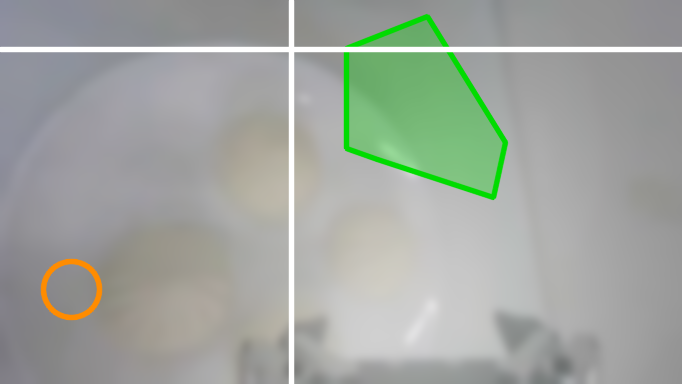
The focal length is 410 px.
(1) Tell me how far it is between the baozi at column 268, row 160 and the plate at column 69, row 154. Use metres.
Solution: 0.127 m
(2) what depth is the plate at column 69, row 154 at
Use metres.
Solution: 0.239 m
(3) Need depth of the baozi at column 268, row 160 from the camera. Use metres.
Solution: 0.327 m
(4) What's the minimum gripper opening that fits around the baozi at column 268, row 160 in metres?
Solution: 0.077 m
